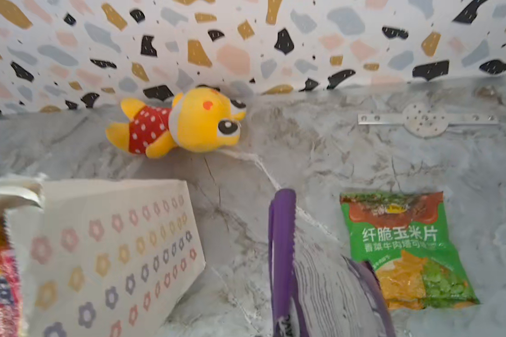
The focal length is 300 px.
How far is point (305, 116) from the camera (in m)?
0.51
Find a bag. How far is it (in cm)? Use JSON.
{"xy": [104, 248], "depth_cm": 21.2}
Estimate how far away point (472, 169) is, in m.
0.42
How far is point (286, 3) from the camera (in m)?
0.44
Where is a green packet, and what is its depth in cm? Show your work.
Pixel: (407, 248)
Edge pixels: (386, 192), (425, 307)
Apparent span = √((425 - 386)² + (307 - 192)²) = 121 px
Actual span ≈ 13.9 cm
Depth = focal length · actual span / apparent span = 300 · 13.9 / 121 = 34.5 cm
